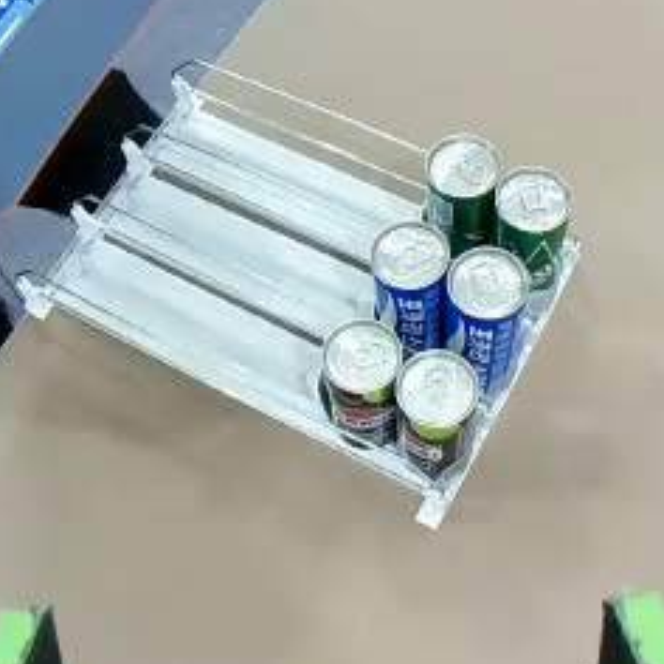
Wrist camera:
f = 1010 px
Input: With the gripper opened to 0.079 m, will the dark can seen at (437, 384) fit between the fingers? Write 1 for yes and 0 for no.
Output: 1
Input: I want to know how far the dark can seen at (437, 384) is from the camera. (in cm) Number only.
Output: 62.3
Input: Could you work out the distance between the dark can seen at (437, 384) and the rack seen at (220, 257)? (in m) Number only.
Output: 0.263
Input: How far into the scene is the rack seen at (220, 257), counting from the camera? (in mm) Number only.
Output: 817
